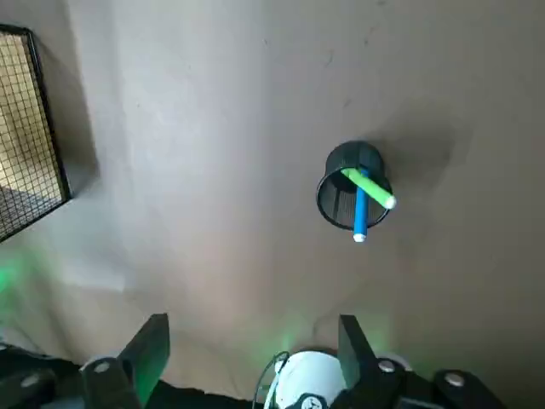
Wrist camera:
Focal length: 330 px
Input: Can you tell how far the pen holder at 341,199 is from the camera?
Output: ~47.9 centimeters.
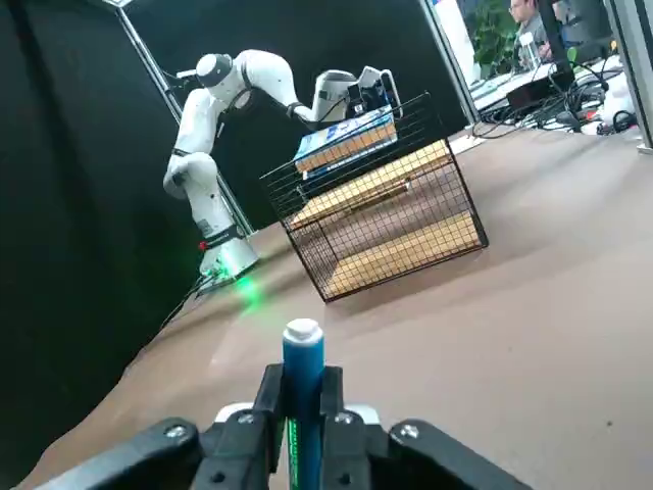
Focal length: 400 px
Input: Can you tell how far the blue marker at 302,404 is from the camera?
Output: ~14.1 centimeters.
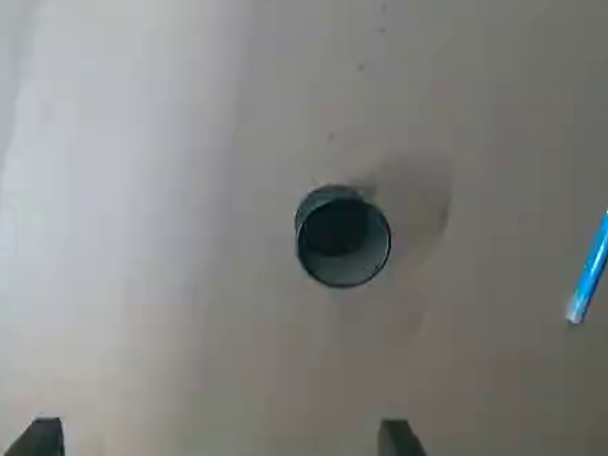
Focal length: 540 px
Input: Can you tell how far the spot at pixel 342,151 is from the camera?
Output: ~58.8 centimeters.
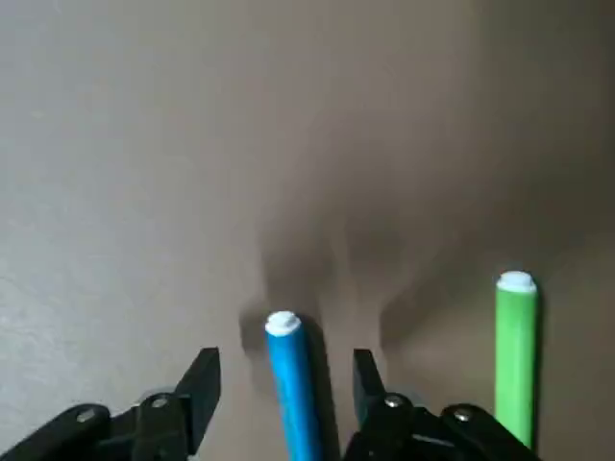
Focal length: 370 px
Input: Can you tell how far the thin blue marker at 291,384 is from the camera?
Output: ~16.1 centimeters.
